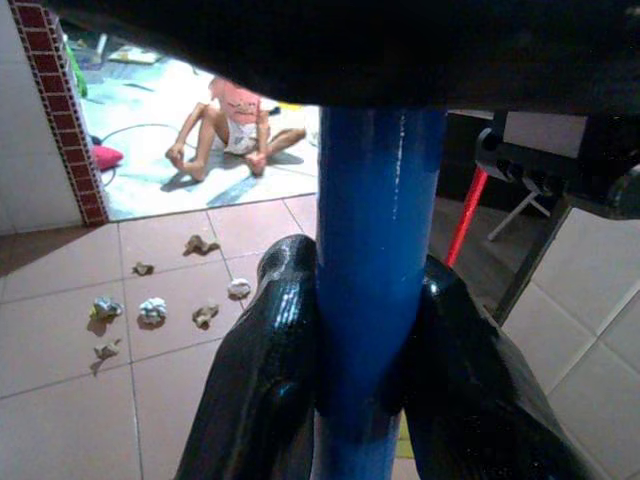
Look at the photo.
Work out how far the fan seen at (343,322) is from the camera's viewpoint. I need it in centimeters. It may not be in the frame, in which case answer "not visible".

not visible

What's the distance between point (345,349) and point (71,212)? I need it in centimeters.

129.9

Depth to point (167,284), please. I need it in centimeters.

105.9

